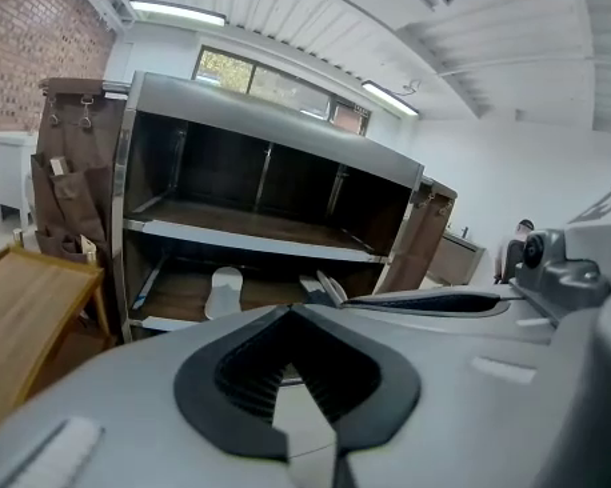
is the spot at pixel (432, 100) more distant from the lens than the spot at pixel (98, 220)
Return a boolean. true
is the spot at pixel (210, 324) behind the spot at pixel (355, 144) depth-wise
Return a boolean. false
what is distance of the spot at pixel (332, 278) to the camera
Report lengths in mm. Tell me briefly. Roughly 860 mm from the viewpoint.
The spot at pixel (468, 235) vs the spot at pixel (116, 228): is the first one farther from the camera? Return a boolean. true
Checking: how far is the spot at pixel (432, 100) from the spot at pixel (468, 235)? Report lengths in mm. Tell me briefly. I get 2411 mm.
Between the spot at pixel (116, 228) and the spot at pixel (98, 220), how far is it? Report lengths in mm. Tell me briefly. Approximately 53 mm.
